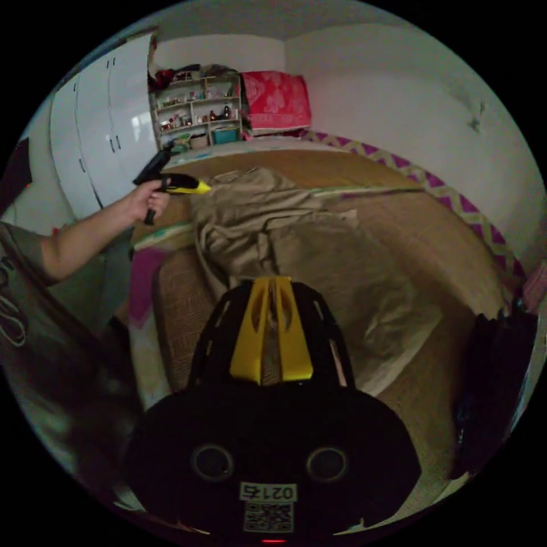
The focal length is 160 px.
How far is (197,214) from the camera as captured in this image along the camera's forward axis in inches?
17.71

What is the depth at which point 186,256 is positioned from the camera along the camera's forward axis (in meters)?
0.385

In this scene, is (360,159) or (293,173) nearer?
(293,173)

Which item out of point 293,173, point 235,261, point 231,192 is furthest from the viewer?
point 293,173

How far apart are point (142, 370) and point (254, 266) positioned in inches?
12.63

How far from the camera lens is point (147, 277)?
343 mm

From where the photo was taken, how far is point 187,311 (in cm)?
30.0

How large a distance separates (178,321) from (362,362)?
1.176 ft

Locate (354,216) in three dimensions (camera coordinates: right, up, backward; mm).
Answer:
(314, 231, -539)

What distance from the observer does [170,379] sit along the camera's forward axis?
0.714 ft

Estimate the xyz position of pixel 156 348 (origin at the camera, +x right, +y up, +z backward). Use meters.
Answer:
(-0.219, -0.136, -0.248)

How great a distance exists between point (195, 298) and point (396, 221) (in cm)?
82.7

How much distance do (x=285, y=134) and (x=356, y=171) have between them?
2.267m

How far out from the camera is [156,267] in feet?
1.192

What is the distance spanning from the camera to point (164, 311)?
11.61 inches

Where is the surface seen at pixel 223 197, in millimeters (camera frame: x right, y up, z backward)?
(-164, 281, -510)

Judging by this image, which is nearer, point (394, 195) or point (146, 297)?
point (146, 297)

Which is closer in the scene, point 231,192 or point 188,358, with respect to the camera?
point 188,358

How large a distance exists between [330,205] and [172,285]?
613 mm

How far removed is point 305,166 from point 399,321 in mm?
1066

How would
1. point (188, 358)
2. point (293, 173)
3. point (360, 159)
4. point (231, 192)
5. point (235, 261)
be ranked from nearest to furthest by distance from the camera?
point (188, 358), point (235, 261), point (231, 192), point (293, 173), point (360, 159)

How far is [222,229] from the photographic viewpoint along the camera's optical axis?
1.329 ft

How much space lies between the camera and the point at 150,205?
13.44 inches
